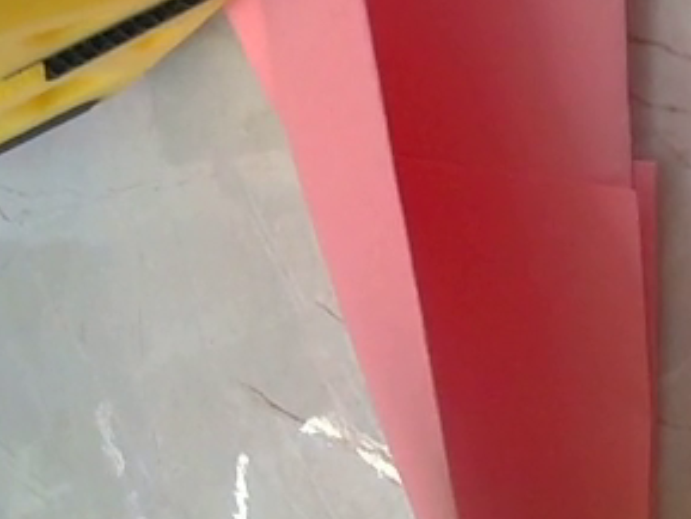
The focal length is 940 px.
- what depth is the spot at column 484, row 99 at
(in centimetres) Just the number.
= 8.1
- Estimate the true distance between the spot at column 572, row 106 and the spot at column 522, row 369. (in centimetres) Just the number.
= 2.5
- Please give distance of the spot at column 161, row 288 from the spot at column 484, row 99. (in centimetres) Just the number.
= 7.2
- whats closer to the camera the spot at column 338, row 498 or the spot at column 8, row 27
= spot at column 8, row 27
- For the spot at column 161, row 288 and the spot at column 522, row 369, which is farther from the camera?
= spot at column 161, row 288
